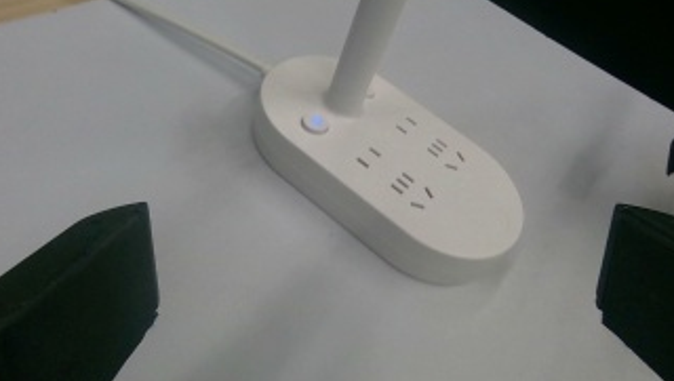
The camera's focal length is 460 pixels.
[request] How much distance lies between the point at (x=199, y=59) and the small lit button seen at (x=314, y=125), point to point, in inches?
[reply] about 4.5 in
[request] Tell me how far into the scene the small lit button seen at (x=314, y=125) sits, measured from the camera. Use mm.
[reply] about 261 mm
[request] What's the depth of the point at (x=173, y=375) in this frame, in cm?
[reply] about 19.3 cm
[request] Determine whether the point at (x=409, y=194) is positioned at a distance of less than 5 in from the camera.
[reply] no
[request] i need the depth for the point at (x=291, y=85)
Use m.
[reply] about 0.281 m
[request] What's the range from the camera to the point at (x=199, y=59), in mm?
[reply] about 318 mm
